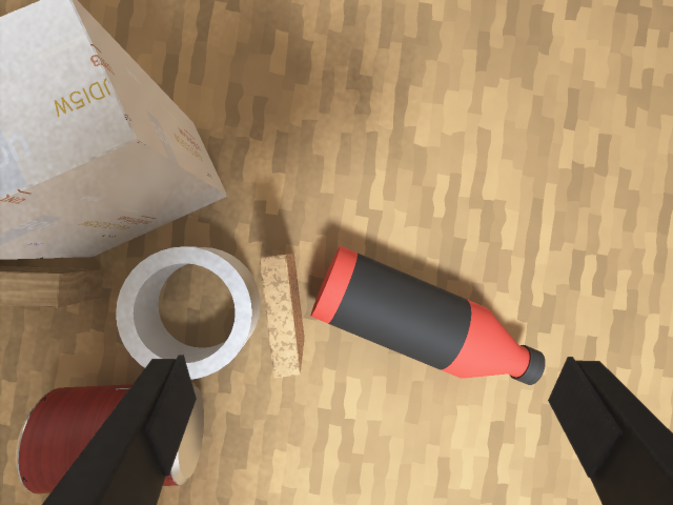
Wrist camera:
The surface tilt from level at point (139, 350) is 1 deg.
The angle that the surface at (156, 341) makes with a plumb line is 0 deg.
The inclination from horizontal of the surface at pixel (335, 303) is 21 deg.
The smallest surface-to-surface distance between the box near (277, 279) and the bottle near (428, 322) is 0.9 centimetres.
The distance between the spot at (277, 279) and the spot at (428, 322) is 12.2 centimetres.
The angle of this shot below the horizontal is 87 deg.
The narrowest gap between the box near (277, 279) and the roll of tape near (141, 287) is 1.8 centimetres.
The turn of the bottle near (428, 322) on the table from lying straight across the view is 23 deg.
